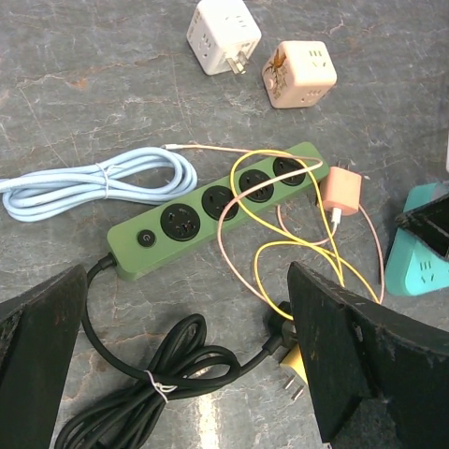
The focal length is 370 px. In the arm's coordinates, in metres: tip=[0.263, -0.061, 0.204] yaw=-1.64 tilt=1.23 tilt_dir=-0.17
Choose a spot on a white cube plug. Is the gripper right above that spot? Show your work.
White cube plug: at (224, 33)
Spot straight below the gripper: (130, 316)
Error right in the picture: about 0.076 m
Error up in the picture: about 0.284 m
Picture right, in the arm's axes = (cos(yaw), sin(yaw)) = (cos(-1.64), sin(-1.64)) = (-0.069, -0.998)
Picture up, in the arm's axes = (-sin(yaw), cos(yaw)) = (0.998, -0.069)
Move = error right * picture right + error up * picture up = 0.076 * (-0.069, -0.998) + 0.284 * (0.998, -0.069) = (0.278, -0.095) m
Target = tip + move = (0.263, -0.061) + (0.278, -0.095) = (0.541, -0.156) m
Length of the move = sqrt(0.278^2 + (-0.095)^2) = 0.294 m
Lined up (within 0.02 m)? 0.294 >= 0.02, so no
